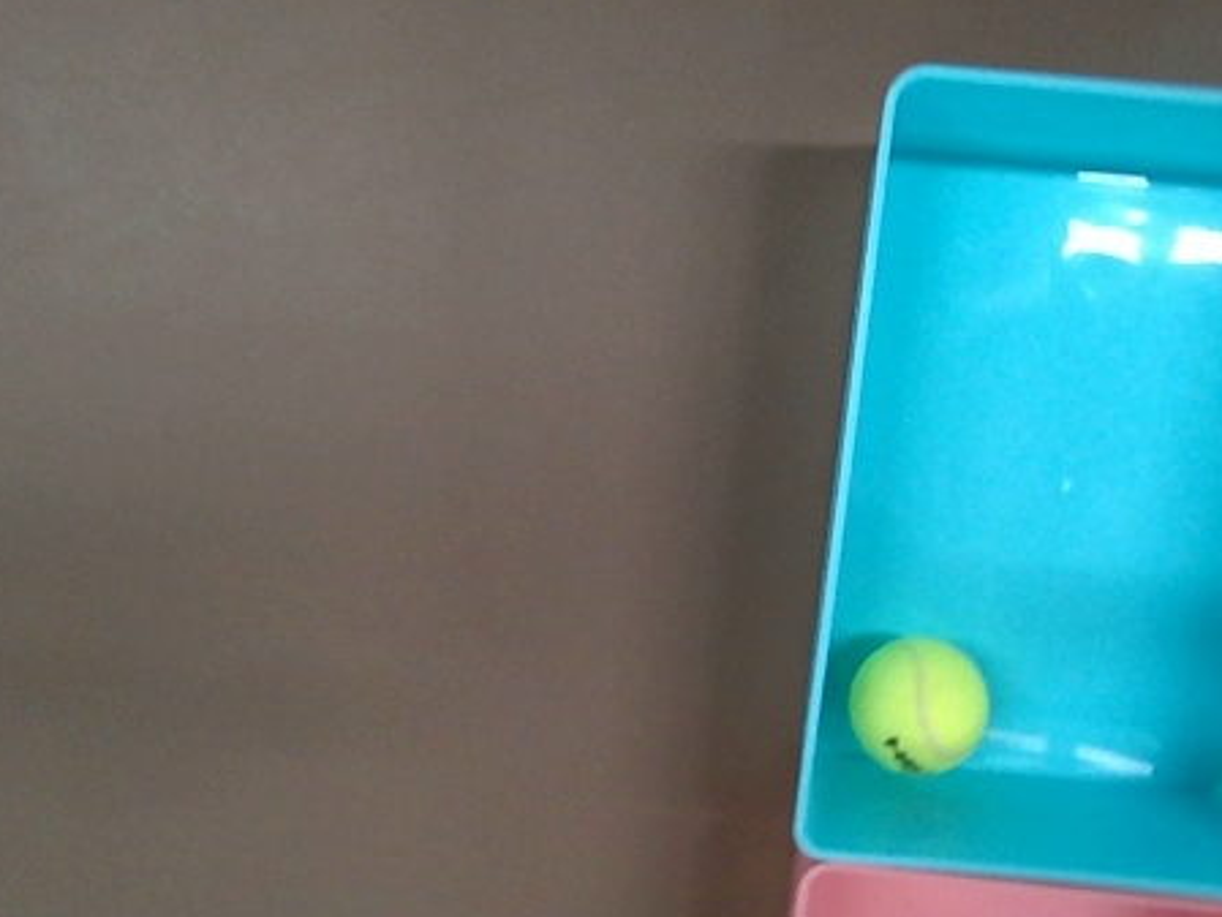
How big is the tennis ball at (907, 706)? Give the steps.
Actual size: about 6.4 cm
Edges: (850, 706), (989, 706)
Apparent size = 989 - 850 = 139 px
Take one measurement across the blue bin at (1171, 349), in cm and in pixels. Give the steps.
Actual size: about 32.3 cm
Edges: (1119, 885), (1215, 91)
Apparent size = sqrt((1215 - 1119)^2 + (885 - 91)^2) = 800 px
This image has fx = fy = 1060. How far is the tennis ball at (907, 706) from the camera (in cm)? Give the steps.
Distance from the camera = focal length * actual size / apparent size = 1060 * 6.4 / 139 = 48.8 cm
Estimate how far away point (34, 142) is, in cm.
49.6
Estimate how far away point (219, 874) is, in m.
0.584
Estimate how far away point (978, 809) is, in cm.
51.2
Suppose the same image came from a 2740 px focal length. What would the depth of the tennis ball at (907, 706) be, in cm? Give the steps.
Distance from the camera = focal length * actual size / apparent size = 2740 * 6.4 / 139 = 126.2 cm
